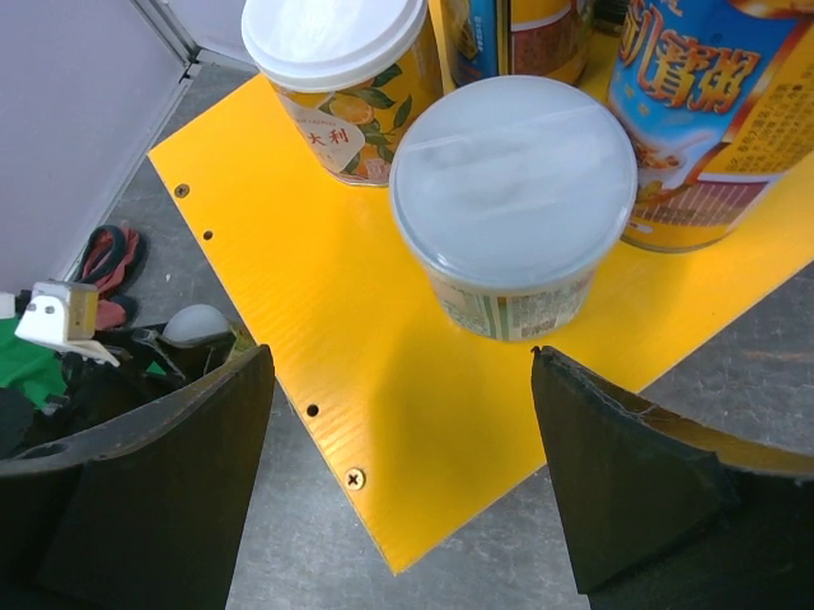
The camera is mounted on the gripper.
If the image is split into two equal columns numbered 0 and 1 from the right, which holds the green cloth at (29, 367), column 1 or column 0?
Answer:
column 1
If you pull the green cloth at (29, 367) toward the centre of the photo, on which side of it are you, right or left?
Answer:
right
